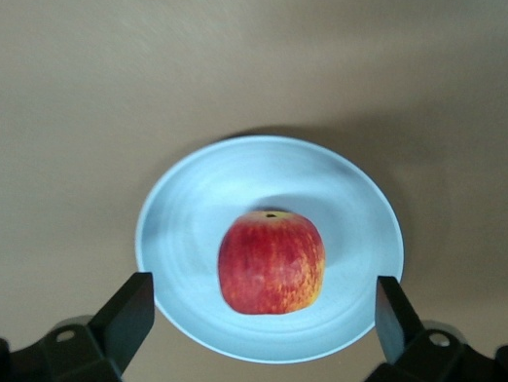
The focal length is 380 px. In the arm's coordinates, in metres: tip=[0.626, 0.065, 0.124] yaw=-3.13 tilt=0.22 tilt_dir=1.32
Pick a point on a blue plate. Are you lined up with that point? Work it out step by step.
Blue plate: pixel (185, 209)
Spot straight below the gripper: (278, 224)
Offset right in the picture ≈ -0.075 m
Offset up in the picture ≈ -0.013 m (measured parallel to the ground, though from here the point appears above the landing spot)
Picture right, in the arm's axes = (cos(yaw), sin(yaw)) = (cos(-3.13), sin(-3.13)) = (-1.000, -0.012)
Picture up, in the arm's axes = (-sin(yaw), cos(yaw)) = (0.012, -1.000)
Move = offset right × picture right + offset up × picture up = -0.075 × (-1.000, -0.012) + (-0.013) × (0.012, -1.000) = (0.075, 0.014) m
Goal = tip + move = (0.626, 0.065) + (0.075, 0.014) = (0.701, 0.079) m
Distance to move = √(0.075² + 0.014²) = 0.076 m
Lined up (within 0.02 m)? 0.076 ≥ 0.02, so no
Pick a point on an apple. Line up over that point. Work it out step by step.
Apple: pixel (271, 263)
Spot straight below the gripper: (278, 224)
Offset right in the picture ≈ -0.003 m
Offset up in the picture ≈ -0.015 m
Picture right, in the arm's axes = (cos(yaw), sin(yaw)) = (cos(-3.13), sin(-3.13)) = (-1.000, -0.012)
Picture up, in the arm's axes = (-sin(yaw), cos(yaw)) = (0.012, -1.000)
Move = offset right × picture right + offset up × picture up = -0.003 × (-1.000, -0.012) + (-0.015) × (0.012, -1.000) = (0.003, 0.015) m
Goal = tip + move = (0.626, 0.065) + (0.003, 0.015) = (0.629, 0.080) m
Distance to move = √(0.003² + 0.015²) = 0.015 m
Lined up already (within 0.02 m)? 0.015 < 0.02, so yes
